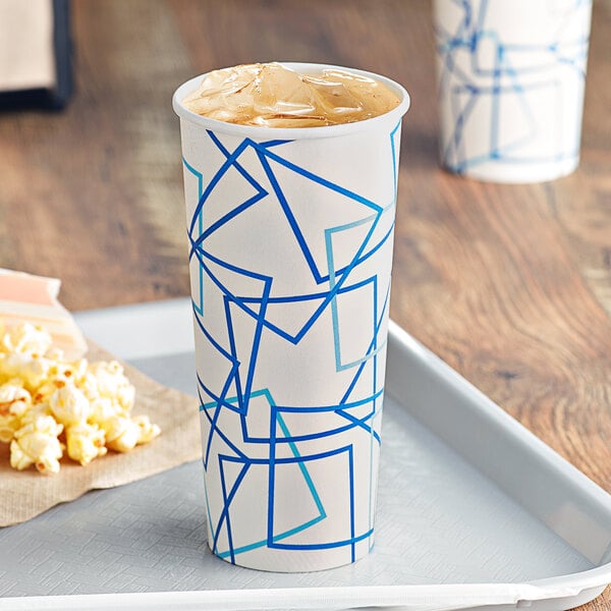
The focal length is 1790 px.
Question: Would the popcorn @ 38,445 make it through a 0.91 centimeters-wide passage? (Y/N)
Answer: N.

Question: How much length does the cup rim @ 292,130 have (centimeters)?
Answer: Roughly 8.1 centimeters.

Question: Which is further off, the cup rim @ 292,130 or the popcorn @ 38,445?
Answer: The popcorn.

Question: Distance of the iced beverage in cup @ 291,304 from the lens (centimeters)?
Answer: About 65.0 centimeters.

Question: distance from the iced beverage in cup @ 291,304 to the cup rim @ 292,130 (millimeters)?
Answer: Best guess: 67 millimeters.

